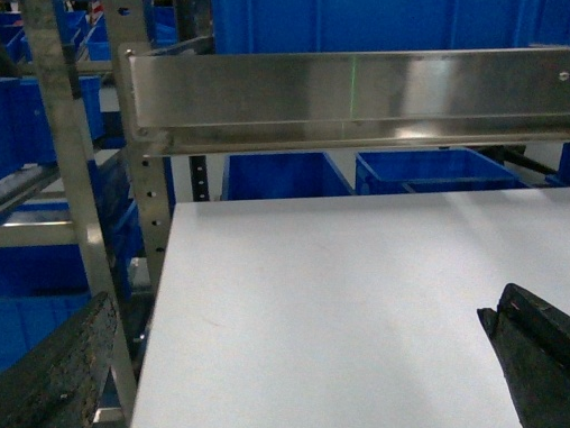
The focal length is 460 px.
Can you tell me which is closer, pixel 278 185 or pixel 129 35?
pixel 129 35

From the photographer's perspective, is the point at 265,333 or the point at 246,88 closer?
the point at 265,333

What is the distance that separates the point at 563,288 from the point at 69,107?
0.57m

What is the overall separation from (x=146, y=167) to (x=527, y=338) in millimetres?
593

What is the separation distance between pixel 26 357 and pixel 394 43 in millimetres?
455

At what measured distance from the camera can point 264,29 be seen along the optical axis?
438 mm

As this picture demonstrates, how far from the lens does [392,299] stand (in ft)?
1.35

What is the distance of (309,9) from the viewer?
1.424 feet

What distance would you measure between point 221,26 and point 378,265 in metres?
0.28

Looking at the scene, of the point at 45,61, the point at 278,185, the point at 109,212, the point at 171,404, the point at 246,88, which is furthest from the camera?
the point at 278,185

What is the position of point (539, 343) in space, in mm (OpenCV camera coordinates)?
(49, 25, 90)

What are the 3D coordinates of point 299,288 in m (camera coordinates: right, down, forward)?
(0.013, 0.069, 0.424)

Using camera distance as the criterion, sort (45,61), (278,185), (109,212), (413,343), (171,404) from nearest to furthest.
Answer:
(171,404) → (413,343) → (45,61) → (109,212) → (278,185)

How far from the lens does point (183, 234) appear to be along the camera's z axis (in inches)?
19.41

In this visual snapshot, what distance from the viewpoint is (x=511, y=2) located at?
1.483 ft

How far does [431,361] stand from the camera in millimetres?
353

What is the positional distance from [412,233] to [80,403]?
45.9 centimetres

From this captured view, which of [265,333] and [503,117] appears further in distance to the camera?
[503,117]

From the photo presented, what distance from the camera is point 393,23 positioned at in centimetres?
44.8

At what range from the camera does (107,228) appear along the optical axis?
2.155ft

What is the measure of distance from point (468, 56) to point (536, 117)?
116 mm

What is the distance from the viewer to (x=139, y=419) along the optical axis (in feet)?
1.00

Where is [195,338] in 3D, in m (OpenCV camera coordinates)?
(-0.072, 0.101, 0.367)
